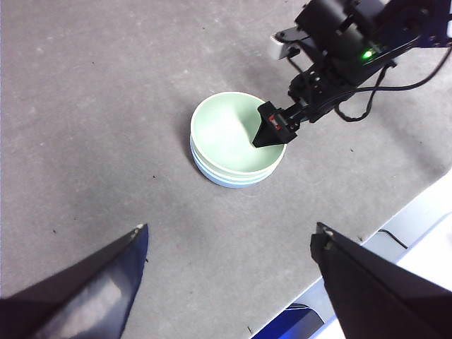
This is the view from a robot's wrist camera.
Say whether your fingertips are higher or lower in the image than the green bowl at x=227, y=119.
The fingertips are lower in the image.
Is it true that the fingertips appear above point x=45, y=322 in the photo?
Yes.
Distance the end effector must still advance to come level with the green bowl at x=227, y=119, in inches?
I'd say 15.4 inches.
